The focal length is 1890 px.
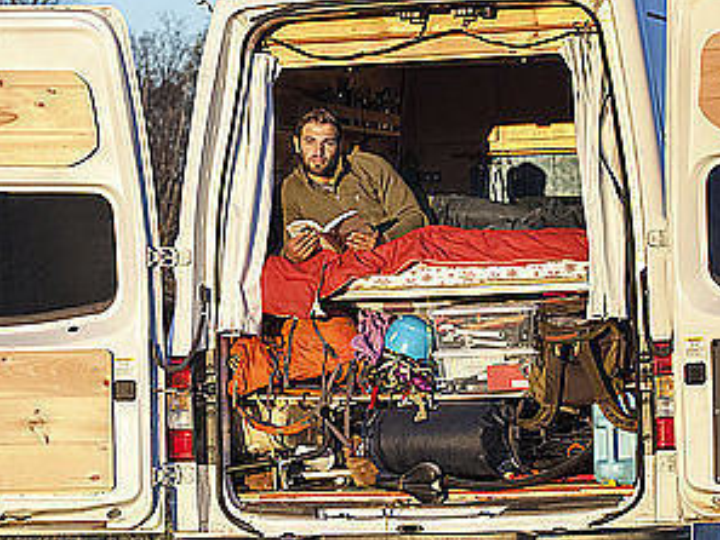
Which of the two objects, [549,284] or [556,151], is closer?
[549,284]

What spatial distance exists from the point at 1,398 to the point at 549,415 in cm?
208

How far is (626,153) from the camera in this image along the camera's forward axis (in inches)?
266

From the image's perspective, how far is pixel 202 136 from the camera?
7.10 metres

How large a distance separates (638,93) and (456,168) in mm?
4953

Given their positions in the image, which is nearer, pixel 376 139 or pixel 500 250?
pixel 500 250

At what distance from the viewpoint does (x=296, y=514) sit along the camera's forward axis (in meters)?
7.05

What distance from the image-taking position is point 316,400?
7.81 metres

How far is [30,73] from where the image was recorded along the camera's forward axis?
697 cm

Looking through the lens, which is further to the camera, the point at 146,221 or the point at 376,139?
the point at 376,139

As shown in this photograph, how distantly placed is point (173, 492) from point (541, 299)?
72.0 inches

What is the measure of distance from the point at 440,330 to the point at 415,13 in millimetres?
1334

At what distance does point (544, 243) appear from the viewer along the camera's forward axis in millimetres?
7767

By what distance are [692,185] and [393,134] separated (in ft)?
16.1

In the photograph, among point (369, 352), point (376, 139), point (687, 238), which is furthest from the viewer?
point (376, 139)

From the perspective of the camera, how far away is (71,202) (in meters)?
7.00

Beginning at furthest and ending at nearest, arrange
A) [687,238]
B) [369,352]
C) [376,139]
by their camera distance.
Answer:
[376,139], [369,352], [687,238]

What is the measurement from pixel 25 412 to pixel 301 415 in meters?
1.37

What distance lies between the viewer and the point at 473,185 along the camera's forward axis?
11.7 meters

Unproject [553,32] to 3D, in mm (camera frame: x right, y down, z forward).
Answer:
(811, -994, 7941)

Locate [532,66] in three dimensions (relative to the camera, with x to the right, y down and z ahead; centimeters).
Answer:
(101, -120, 1117)

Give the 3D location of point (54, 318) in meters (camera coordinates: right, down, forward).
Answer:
(-1.13, 0.18, 6.99)

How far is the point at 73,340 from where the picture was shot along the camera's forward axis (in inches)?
273
